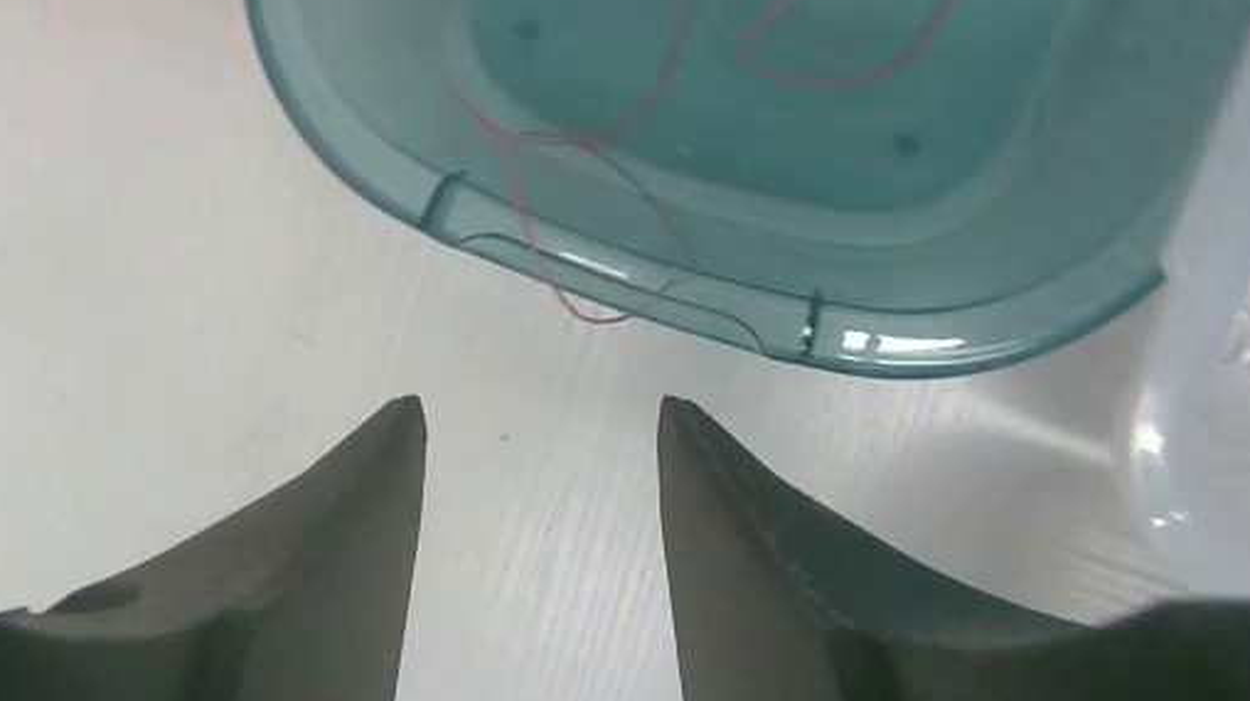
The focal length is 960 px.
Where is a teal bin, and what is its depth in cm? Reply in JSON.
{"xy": [847, 185], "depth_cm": 30.9}
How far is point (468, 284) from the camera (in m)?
0.342
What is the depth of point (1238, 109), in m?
0.195
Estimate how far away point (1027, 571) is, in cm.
30.9
